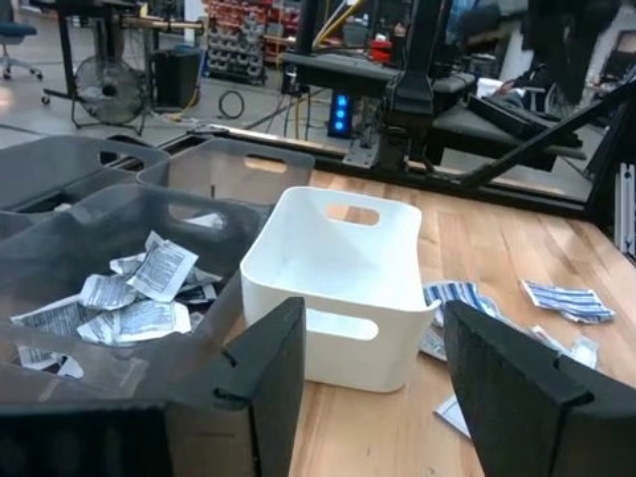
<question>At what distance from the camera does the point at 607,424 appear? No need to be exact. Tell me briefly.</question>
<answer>Approximately 49 millimetres.</answer>
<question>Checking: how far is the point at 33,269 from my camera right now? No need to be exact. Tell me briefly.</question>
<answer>Looks like 316 millimetres.</answer>
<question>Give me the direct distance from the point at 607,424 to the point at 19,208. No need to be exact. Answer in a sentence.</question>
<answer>It comes to 545 millimetres.</answer>
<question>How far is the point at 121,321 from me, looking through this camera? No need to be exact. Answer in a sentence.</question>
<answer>The camera is 300 millimetres from the point at 121,321.</answer>
